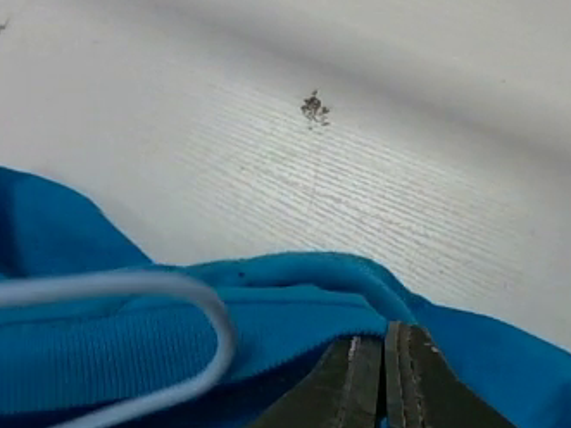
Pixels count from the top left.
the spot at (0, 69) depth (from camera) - 41 cm.
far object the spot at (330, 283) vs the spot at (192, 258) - The spot at (192, 258).
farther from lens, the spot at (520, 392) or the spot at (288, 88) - The spot at (288, 88).
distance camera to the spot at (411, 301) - 31 cm.
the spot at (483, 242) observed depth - 31 cm.
